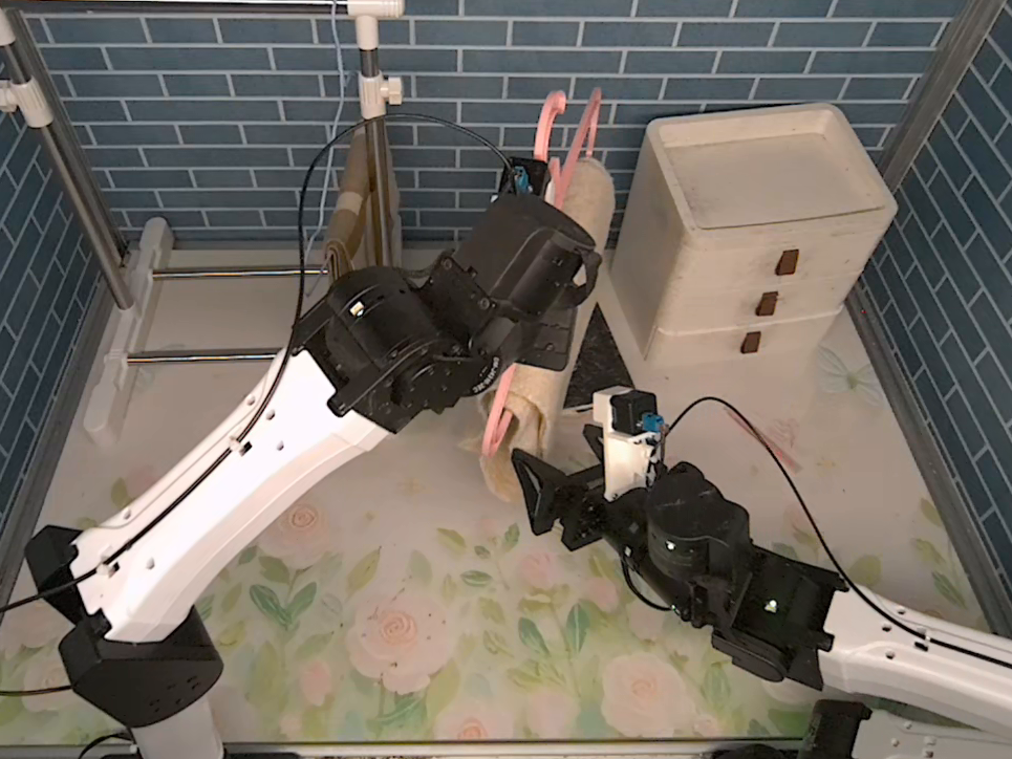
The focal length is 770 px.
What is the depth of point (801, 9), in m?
0.969
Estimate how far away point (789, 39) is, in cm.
99.7
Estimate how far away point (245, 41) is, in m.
1.002
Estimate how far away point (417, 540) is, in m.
0.922
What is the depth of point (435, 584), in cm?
89.0
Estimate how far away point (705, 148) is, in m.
1.023
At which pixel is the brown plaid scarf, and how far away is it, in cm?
(370, 201), 93.9 cm
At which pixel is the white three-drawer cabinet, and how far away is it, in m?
(744, 235), 0.909 m
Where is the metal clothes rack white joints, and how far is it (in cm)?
(134, 285), 112.9 cm
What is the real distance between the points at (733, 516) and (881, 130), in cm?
81.2
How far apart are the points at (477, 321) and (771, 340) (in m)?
0.753
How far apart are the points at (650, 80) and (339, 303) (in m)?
0.766
